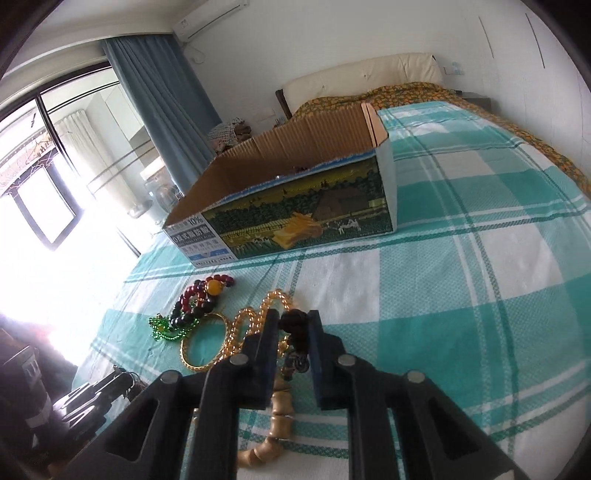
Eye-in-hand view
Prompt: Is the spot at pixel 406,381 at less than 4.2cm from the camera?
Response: Nope

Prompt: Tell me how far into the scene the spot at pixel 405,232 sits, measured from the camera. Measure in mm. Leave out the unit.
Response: 198

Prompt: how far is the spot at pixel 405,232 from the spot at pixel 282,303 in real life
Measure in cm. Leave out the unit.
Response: 13.5

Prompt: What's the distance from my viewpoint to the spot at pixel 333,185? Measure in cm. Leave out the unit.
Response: 18.1

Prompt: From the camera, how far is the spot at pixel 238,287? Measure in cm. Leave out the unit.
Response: 24.5

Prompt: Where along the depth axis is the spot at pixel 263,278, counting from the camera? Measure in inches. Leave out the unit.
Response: 9.4

